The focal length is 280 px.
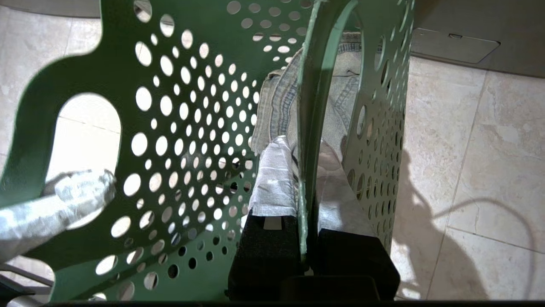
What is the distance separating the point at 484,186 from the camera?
1.905ft

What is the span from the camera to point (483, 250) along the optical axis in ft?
1.812

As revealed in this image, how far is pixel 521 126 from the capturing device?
56.0 centimetres

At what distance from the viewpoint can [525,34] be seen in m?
0.428

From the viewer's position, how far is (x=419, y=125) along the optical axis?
56.6 cm

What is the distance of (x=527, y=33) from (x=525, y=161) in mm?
270

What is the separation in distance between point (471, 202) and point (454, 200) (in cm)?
3.9

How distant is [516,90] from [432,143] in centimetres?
20.8

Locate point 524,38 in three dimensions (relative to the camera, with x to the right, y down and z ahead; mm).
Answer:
(405, -185, 435)

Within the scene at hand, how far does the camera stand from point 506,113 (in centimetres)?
56.5

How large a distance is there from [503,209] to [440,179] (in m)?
0.150

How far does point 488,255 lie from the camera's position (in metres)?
0.547

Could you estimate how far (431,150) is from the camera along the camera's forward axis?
1.871 feet

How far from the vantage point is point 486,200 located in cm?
57.5

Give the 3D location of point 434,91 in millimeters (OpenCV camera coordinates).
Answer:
(335, -130, 561)

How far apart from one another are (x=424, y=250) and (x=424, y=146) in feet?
0.694

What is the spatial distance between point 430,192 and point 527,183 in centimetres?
19.8

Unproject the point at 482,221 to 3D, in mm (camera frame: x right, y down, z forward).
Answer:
(441, 142, 568)
